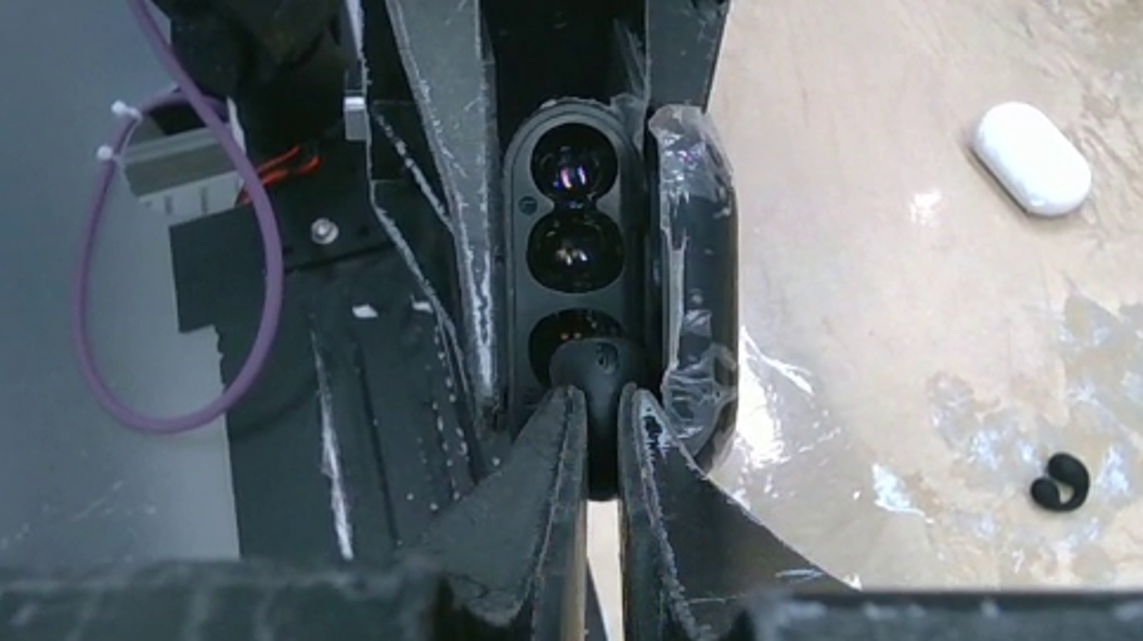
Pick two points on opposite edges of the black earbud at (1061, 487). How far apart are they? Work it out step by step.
Physical size ~ 2.6 cm
Endpoints: (1045, 510), (1080, 462)
Apparent size = sqrt((1080 - 1045)**2 + (510 - 462)**2) = 59 px
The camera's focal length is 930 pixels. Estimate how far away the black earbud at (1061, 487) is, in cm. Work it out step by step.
Depth = focal length * physical size / apparent size = 930 * 2.6 / 59 = 41.0 cm
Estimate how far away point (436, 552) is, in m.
0.08
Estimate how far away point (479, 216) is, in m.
0.16
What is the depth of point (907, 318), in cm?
45.8
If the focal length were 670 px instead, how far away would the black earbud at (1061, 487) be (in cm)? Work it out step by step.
Depth = focal length * physical size / apparent size = 670 * 2.6 / 59 = 29.5 cm
